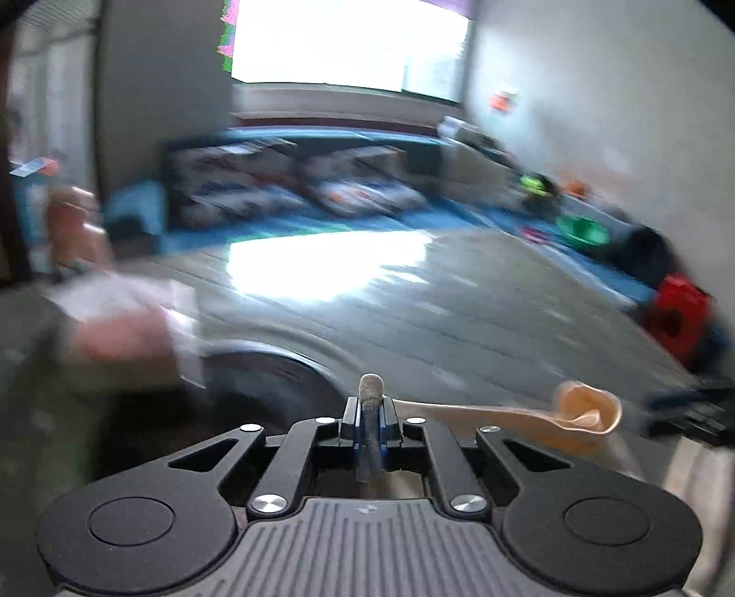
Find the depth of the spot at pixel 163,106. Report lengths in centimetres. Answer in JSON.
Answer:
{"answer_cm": 123.7}
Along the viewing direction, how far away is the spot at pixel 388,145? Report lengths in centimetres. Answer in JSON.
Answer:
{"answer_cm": 179.4}
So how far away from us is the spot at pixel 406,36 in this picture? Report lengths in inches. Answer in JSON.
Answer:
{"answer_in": 80.9}
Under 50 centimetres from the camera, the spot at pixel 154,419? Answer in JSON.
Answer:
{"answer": true}
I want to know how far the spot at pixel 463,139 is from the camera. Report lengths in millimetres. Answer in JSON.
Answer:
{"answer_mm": 2042}
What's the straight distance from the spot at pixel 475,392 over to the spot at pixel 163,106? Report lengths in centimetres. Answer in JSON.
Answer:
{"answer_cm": 190.6}
